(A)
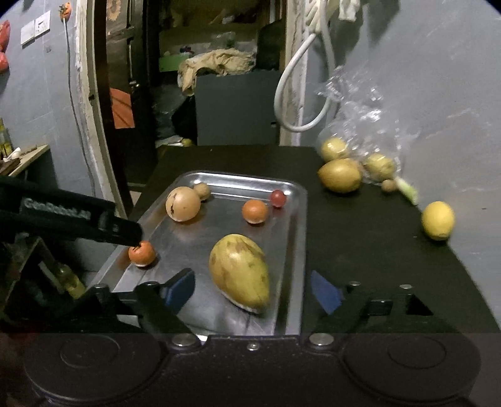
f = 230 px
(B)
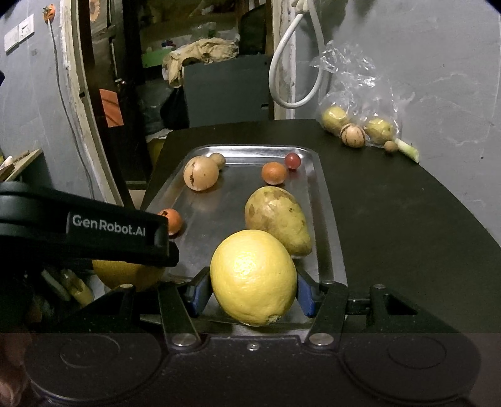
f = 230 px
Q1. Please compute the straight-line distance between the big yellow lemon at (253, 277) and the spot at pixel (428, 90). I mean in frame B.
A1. Roughly 442 millimeters.

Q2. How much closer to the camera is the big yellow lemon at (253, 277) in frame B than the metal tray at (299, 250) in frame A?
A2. 137 millimeters.

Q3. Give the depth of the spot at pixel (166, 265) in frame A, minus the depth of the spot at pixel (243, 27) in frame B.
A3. -930 millimeters.

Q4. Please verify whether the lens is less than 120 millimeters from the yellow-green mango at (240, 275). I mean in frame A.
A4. No.

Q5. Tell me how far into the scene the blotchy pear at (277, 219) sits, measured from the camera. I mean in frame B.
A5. Roughly 191 millimeters.

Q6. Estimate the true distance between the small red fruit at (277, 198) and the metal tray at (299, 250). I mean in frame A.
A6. Roughly 98 millimeters.

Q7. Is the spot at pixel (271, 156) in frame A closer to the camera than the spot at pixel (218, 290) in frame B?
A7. No.

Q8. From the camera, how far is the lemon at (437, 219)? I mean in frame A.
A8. Roughly 260 millimeters.

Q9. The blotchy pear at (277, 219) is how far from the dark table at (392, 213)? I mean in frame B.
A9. Roughly 170 millimeters.

